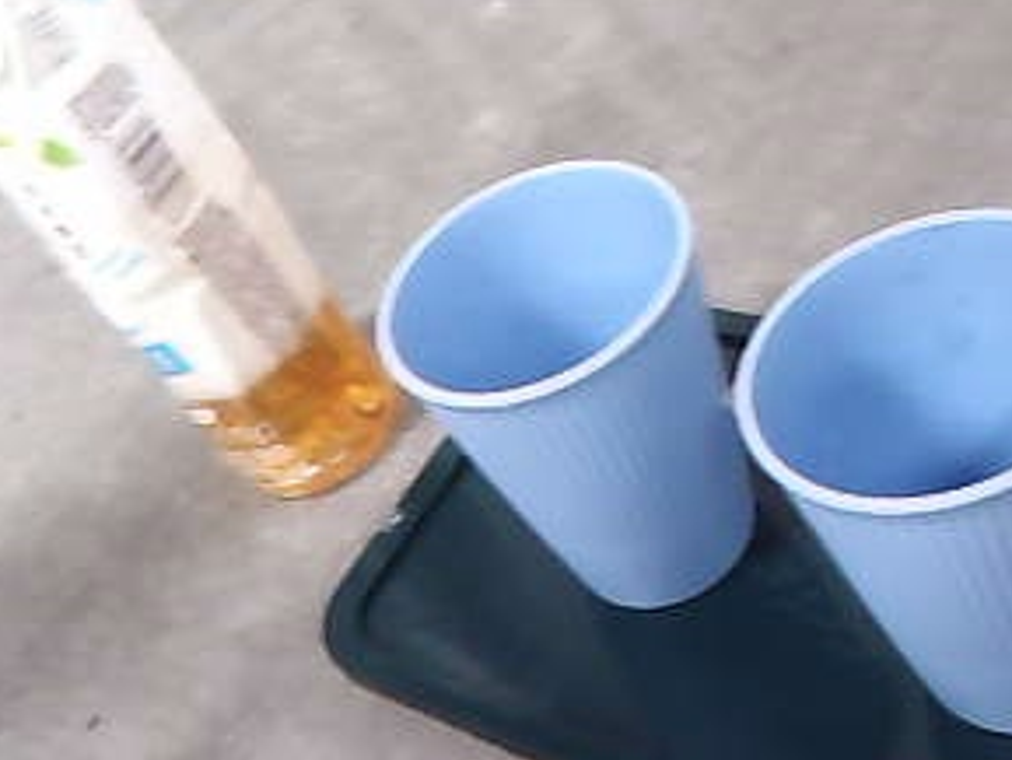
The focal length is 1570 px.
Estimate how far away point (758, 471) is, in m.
0.464
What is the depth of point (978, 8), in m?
0.558
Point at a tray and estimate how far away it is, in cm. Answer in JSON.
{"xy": [751, 712], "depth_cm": 41.6}
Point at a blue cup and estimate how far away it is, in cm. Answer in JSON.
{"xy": [548, 327], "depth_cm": 43.0}
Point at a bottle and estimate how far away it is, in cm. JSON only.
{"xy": [57, 85], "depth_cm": 41.1}
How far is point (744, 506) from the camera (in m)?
0.442
